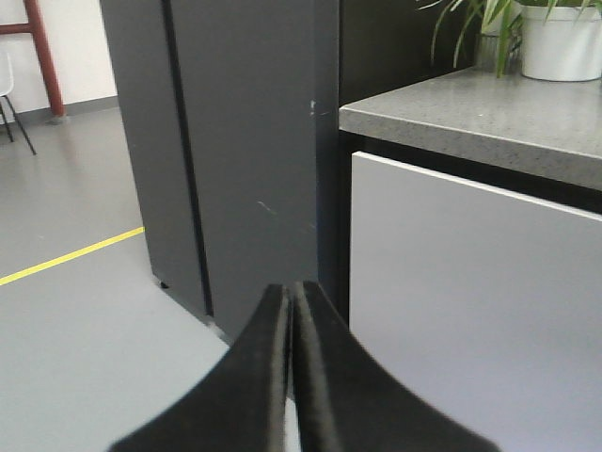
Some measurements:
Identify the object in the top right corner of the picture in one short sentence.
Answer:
It is a green plant in a white pot.
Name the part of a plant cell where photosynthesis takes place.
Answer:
The chloroplast
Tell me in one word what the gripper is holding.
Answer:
Nothing
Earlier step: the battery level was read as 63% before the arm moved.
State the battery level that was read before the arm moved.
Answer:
63%
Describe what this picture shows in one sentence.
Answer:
A dark gripper points toward tall dark grey panels and a speckled grey counter with a potted plant on it, with a grey floor marked by a yellow line to the left.
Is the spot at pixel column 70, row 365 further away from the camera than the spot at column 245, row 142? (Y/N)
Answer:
Y
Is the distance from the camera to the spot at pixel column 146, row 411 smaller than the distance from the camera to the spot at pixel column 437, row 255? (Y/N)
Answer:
N
